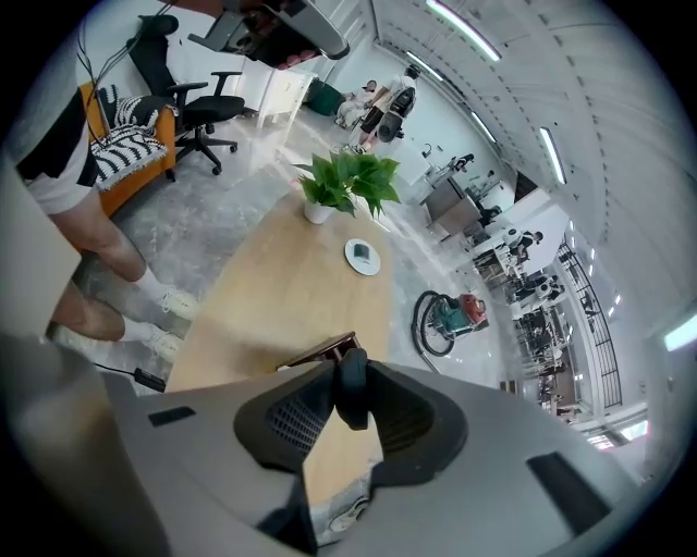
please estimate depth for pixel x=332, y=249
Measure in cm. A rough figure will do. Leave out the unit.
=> 54
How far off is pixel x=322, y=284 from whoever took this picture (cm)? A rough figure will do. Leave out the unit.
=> 47
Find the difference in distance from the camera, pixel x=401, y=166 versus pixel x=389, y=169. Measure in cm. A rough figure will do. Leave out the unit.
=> 251
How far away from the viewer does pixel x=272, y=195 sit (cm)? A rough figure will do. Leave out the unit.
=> 109
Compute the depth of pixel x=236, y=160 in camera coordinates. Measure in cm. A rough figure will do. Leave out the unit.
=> 103
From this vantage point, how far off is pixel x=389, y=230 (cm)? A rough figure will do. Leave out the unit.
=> 173
